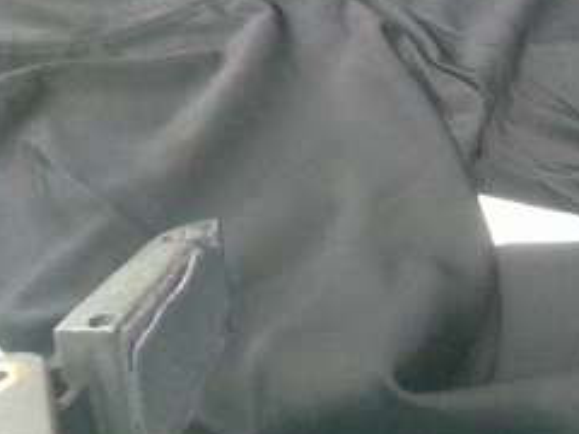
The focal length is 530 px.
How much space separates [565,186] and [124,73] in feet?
0.595

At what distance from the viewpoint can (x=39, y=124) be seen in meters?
0.207

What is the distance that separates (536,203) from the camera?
18.5cm

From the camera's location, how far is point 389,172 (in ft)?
0.635

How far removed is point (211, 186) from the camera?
7.48 inches

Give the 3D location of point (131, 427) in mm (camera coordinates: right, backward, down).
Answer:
(-20, -72, 28)

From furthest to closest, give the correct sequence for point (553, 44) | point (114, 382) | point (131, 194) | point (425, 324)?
point (553, 44), point (131, 194), point (425, 324), point (114, 382)

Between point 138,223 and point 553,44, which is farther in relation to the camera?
point 553,44

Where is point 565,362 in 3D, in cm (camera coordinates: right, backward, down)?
(8.5, -15.0, 4.5)

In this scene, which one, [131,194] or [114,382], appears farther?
[131,194]

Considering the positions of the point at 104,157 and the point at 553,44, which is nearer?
the point at 104,157

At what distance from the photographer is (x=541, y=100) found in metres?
0.217

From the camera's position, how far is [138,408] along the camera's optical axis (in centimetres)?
7.3

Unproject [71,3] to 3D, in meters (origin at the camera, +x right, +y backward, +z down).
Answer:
(-0.096, -0.250, -0.095)

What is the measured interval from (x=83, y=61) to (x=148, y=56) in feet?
0.082

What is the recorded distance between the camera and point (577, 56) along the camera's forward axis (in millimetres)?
235

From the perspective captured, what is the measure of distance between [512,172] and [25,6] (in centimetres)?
22.1

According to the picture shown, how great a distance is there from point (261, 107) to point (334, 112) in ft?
0.095

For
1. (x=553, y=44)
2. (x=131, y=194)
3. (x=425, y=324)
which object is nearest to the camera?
(x=425, y=324)

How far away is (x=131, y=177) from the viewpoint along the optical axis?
193 mm

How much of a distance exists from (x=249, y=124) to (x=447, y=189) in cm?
8.0

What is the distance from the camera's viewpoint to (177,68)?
226 mm

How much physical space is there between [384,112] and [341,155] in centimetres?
3.1
